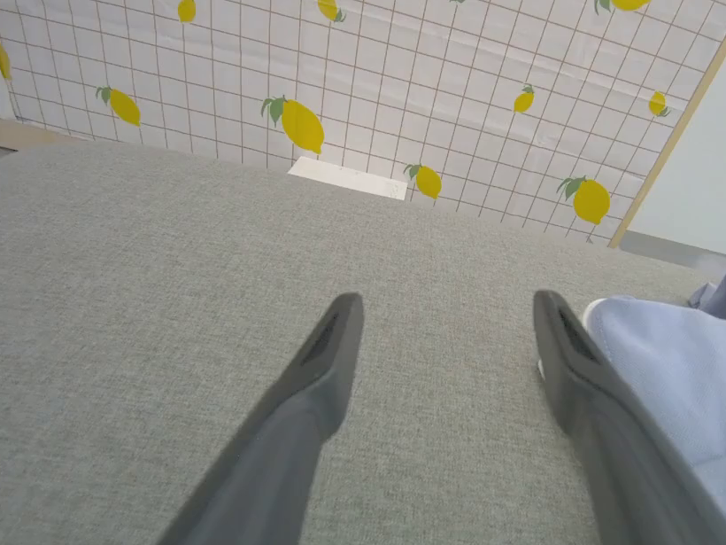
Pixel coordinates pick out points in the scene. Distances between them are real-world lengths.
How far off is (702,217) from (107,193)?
4.041 feet

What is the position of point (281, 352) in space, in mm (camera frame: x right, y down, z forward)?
(-38, 37, 212)

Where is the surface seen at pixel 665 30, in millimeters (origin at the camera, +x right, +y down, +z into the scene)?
(491, -400, 626)

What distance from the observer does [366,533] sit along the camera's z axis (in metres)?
0.154

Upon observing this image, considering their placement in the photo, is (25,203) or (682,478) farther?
(25,203)

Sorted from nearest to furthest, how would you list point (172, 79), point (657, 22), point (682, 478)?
point (682, 478) < point (657, 22) < point (172, 79)

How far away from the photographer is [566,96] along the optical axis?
2.348 ft

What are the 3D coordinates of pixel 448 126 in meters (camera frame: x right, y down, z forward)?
(0.160, -0.276, 0.790)

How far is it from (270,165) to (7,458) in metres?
0.795

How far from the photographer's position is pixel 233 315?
0.228 meters

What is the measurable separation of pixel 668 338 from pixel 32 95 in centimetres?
113.1

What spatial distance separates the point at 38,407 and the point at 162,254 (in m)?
0.102

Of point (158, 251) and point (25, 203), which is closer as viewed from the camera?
point (158, 251)

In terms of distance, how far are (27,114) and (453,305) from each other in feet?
3.434

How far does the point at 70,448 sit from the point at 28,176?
234mm

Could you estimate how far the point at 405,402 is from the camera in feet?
0.648

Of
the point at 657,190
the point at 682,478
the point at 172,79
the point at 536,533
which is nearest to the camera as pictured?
the point at 682,478

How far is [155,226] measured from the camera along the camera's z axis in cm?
28.2

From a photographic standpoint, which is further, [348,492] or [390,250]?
[390,250]

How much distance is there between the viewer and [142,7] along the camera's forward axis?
770mm

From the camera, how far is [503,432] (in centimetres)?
18.9

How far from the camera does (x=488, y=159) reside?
2.662ft

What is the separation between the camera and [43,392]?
7.35 inches
